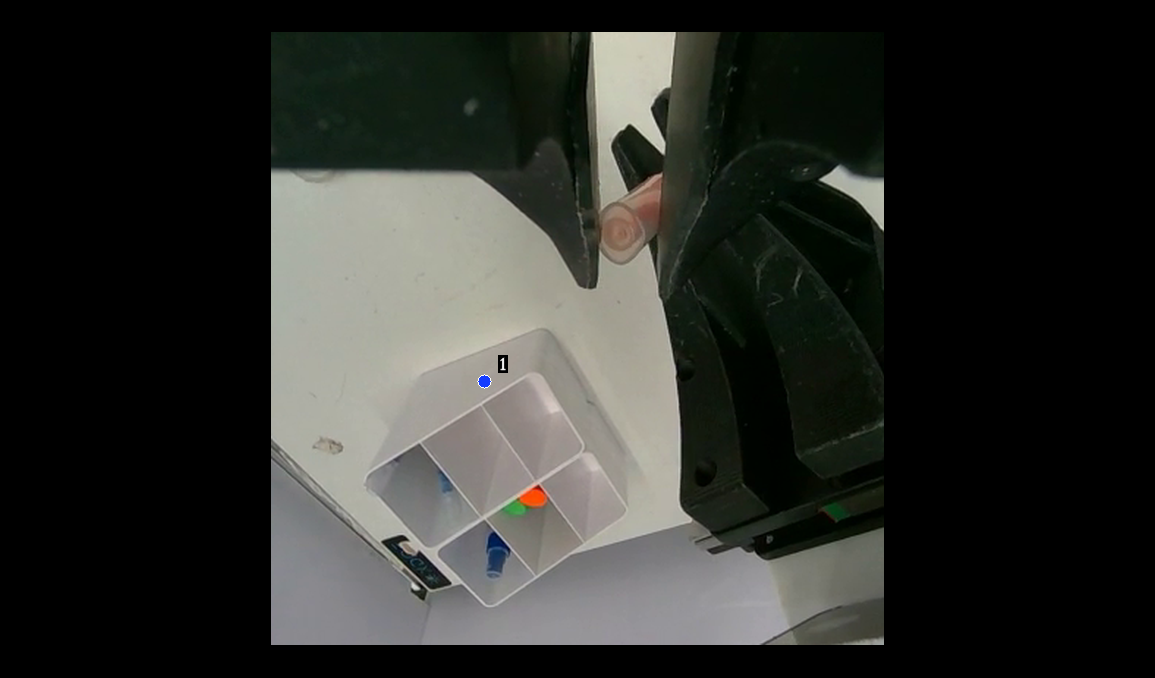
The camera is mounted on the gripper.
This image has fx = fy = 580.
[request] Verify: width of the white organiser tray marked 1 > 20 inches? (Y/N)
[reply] N
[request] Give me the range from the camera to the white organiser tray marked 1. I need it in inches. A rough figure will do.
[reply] approximately 18 inches
